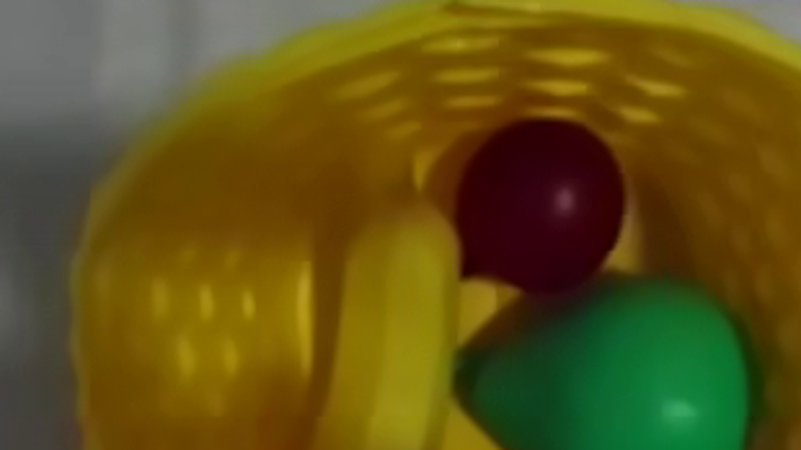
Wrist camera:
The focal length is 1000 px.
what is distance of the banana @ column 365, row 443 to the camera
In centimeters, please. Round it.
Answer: It's about 27 cm away.
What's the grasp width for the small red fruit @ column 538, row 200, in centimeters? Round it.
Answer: Close to 5 cm.
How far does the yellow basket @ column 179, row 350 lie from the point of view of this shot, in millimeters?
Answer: Maybe 263 mm.
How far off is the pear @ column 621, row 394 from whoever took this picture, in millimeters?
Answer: 255 mm, roughly.
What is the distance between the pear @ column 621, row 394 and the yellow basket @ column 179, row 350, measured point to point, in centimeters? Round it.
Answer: I'd say 12 cm.
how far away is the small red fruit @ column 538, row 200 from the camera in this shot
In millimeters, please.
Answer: It's 278 mm away.
